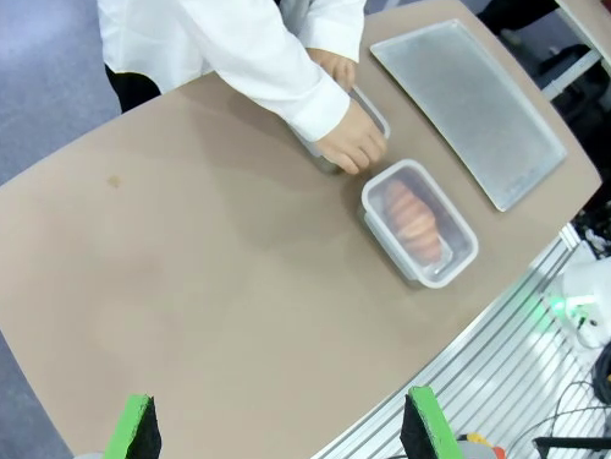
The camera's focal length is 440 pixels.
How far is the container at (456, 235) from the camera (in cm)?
66.9
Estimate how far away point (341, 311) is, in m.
0.647
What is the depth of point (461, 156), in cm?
76.0
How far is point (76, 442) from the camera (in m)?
0.531
